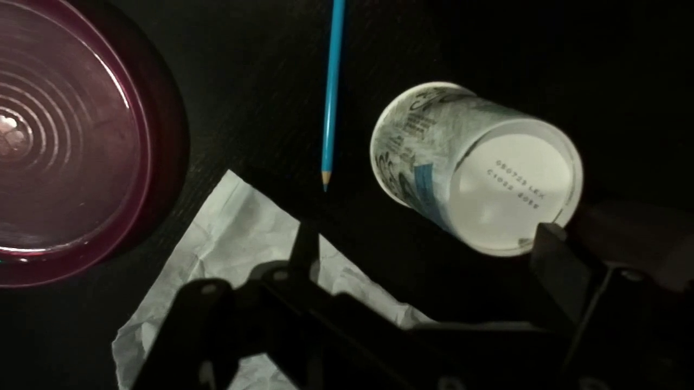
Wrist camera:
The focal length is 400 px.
Grasp planning: width of the cup at column 511, row 190? about 60 millimeters
